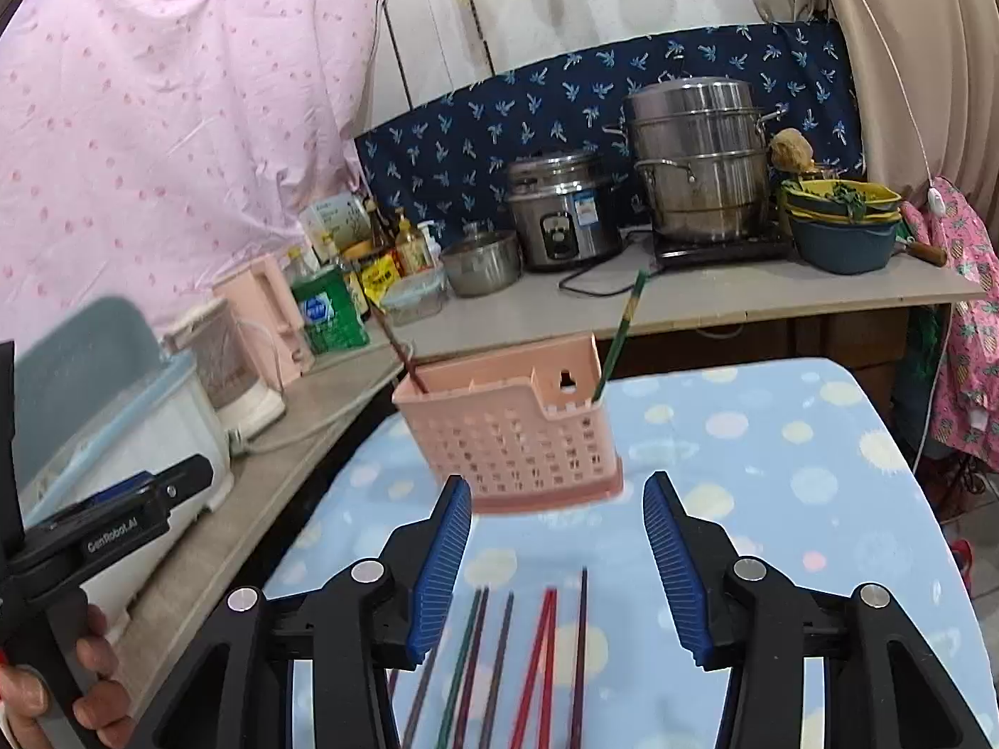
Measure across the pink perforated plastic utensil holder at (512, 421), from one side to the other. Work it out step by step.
True size ≈ 16.0 cm
Opposite edges: (490, 353), (523, 512)
Size in pixels = √((523 - 490)² + (512 - 353)²) = 162 px
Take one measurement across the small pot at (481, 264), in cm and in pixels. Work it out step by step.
True size ≈ 17.4 cm
Opposite edges: (444, 267), (519, 255)
Size in pixels = √((519 - 444)² + (267 - 255)²) = 76 px
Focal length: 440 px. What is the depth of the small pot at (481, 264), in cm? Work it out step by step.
Distance = focal length · true size / size in pixels = 440 · 17.4 / 76 = 100.7 cm
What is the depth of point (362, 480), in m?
0.53
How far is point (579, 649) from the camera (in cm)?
28.0
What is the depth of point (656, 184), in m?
0.78
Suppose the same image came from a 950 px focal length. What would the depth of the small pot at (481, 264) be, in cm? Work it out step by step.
Distance = focal length · true size / size in pixels = 950 · 17.4 / 76 = 217.5 cm
